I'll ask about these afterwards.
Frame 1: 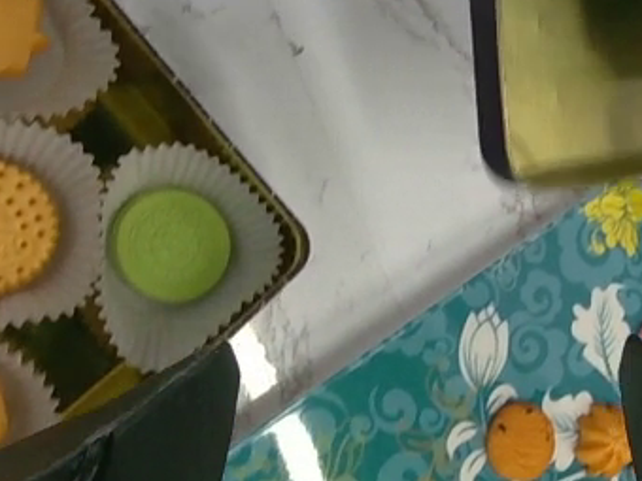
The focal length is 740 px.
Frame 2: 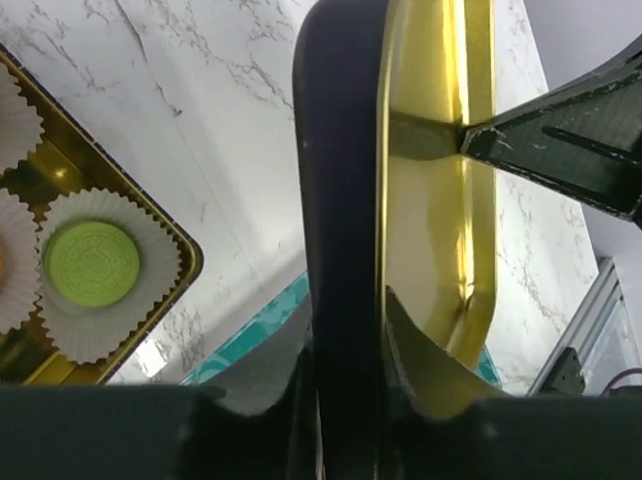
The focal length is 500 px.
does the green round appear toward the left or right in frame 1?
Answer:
left
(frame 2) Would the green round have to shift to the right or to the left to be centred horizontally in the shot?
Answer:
right
